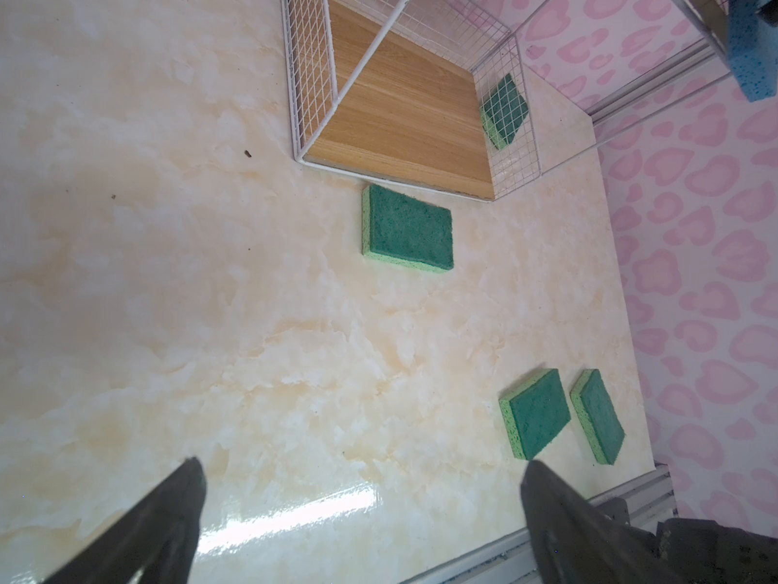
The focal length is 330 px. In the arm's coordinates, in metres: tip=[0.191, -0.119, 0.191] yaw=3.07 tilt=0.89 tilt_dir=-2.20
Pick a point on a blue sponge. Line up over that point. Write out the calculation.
Blue sponge: pixel (750, 57)
Going straight down, the gripper lands at: (229, 419)
Offset right in the picture ~ 0.252 m
Offset up in the picture ~ 0.217 m
Picture right, in the arm's axes = (cos(yaw), sin(yaw)) = (cos(3.07), sin(3.07)) = (-0.997, 0.072)
Picture up, in the arm's axes = (-sin(yaw), cos(yaw)) = (-0.072, -0.997)
Move = offset right * picture right + offset up * picture up = 0.252 * (-0.997, 0.072) + 0.217 * (-0.072, -0.997) = (-0.267, -0.198) m
New position = tip + move = (0.191, -0.119) + (-0.267, -0.198) = (-0.076, -0.317) m
Length of the move = sqrt((-0.267)**2 + (-0.198)**2) = 0.332 m
Lined up before moving (within 0.02 m)? 0.332 >= 0.02, so no
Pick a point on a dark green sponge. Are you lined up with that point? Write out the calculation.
Dark green sponge: pixel (406, 226)
Going straight down, the gripper lands at: (229, 419)
Offset right in the picture ~ 0.158 m
Offset up in the picture ~ 0.176 m
Picture right, in the arm's axes = (cos(yaw), sin(yaw)) = (cos(3.07), sin(3.07)) = (-0.997, 0.072)
Picture up, in the arm's axes = (-sin(yaw), cos(yaw)) = (-0.072, -0.997)
Move = offset right * picture right + offset up * picture up = 0.158 * (-0.997, 0.072) + 0.176 * (-0.072, -0.997) = (-0.170, -0.164) m
New position = tip + move = (0.191, -0.119) + (-0.170, -0.164) = (0.021, -0.283) m
Length of the move = sqrt((-0.170)**2 + (-0.164)**2) = 0.236 m
Lined up (within 0.02 m)? 0.236 >= 0.02, so no
